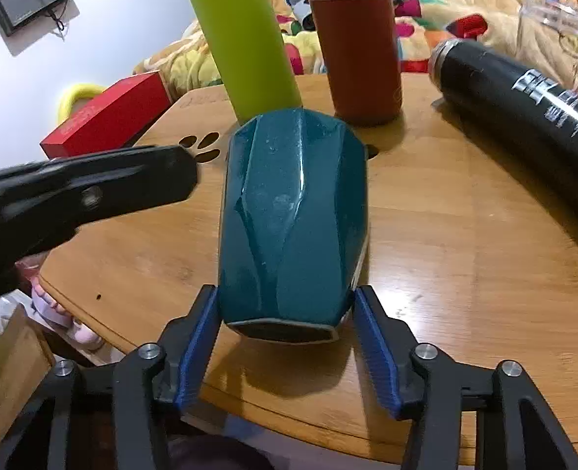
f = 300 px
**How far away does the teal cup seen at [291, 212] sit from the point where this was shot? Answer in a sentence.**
The teal cup seen at [291, 212] sits about 107 mm away.

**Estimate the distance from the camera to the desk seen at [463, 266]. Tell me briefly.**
Estimated at 141 mm.

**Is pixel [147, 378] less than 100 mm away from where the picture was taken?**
Yes

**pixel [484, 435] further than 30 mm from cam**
Yes

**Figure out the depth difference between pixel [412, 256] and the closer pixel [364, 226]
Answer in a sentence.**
It's 25 mm deeper.

